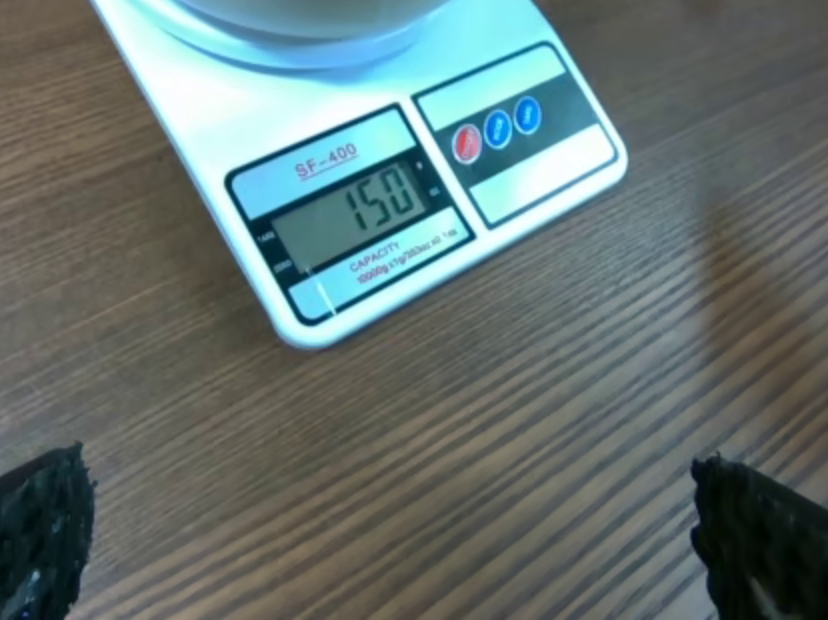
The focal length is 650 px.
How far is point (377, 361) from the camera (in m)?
0.220
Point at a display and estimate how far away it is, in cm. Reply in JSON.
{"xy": [373, 203], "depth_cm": 21.8}
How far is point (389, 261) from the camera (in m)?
0.214
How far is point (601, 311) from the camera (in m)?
0.247
